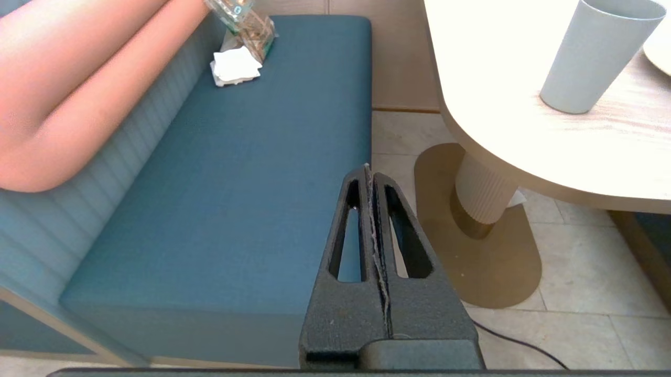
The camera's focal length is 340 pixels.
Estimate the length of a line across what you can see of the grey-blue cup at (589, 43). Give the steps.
Actual size ~ 7.3 cm
Edge pixels: (568, 27), (622, 68)
Size in pixels = sqrt((622 - 568)**2 + (68 - 27)**2) = 68 px
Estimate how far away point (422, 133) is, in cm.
157.1
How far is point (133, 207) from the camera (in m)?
0.707
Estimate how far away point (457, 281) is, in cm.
105.1
